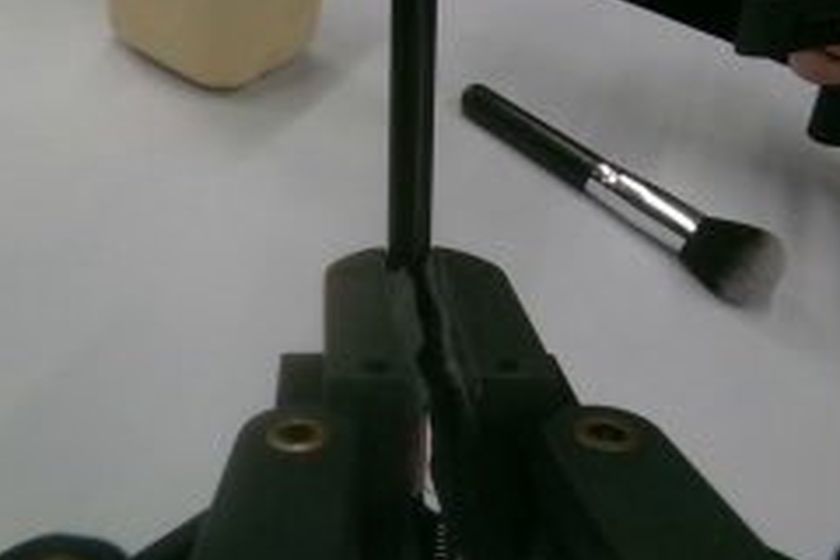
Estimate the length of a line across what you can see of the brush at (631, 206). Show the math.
Physical size: about 14.8 cm
Edge pixels: (480, 128), (778, 283)
Size in the image = sqrt((778 - 480)^2 + (283 - 128)^2) = 336 px
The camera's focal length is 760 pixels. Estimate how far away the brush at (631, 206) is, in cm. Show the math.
Distance from the camera = focal length * physical size / size in the image = 760 * 14.8 / 336 = 33.5 cm
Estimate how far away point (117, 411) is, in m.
0.22
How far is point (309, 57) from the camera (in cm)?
39.0
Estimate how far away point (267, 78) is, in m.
0.37
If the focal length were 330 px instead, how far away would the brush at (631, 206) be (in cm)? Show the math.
Distance from the camera = focal length * physical size / size in the image = 330 * 14.8 / 336 = 14.5 cm
